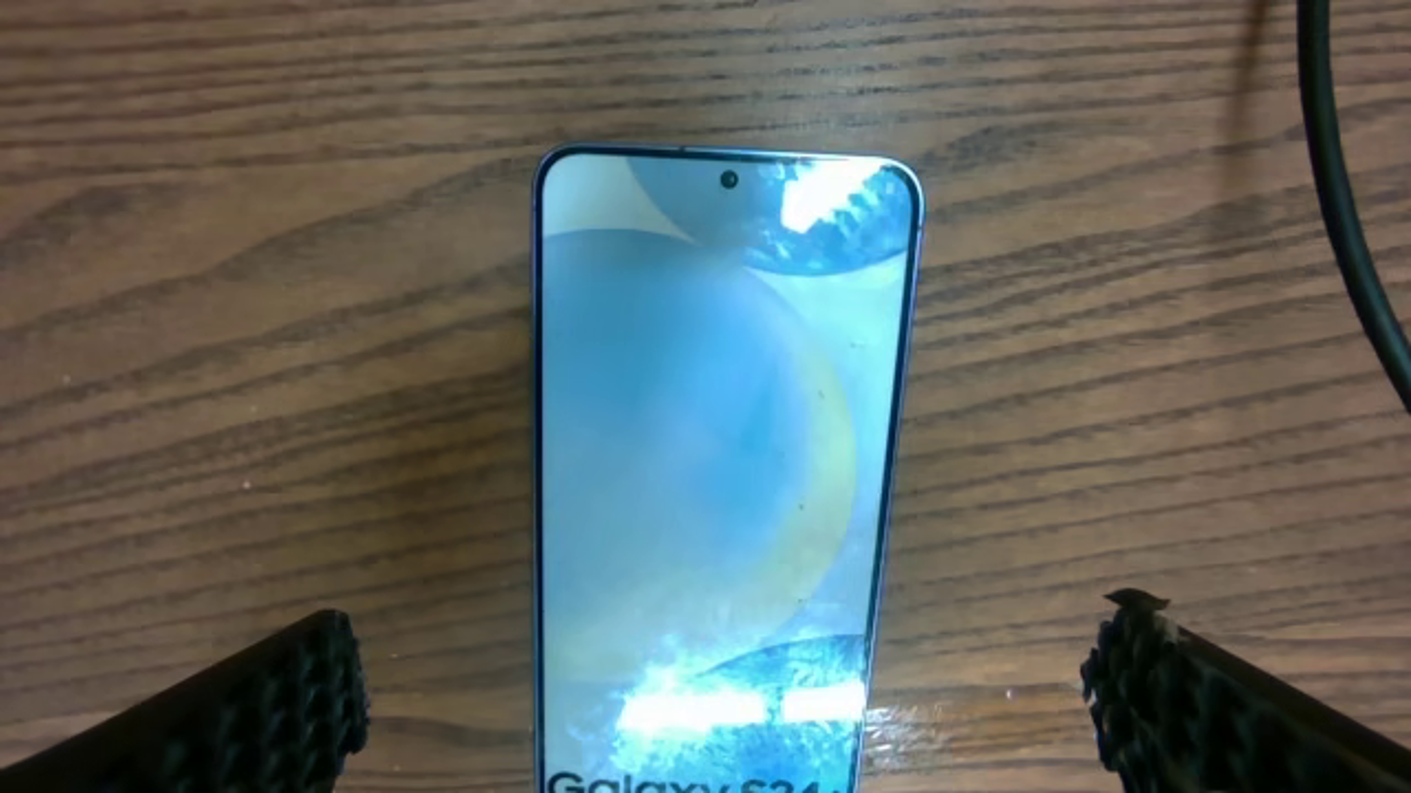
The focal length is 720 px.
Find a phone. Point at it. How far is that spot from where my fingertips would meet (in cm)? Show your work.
Where the fingertips would meet: pixel (700, 651), depth ≈ 9.5 cm
Phone: pixel (728, 256), depth ≈ 13.9 cm
Ahead = object depth - fingertip depth = 13.9 - 9.5 = 4.4 cm
Right of the fingertips ≈ 0.5 cm
Down from the fingertips ≈ -6.1 cm
Distance = √(ahead² + right² + down²) = √(4.4² + 0.5² + (-6.1)²) = 7.5 cm
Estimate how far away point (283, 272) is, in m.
0.147
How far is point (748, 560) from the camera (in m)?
0.154
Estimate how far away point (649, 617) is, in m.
0.157
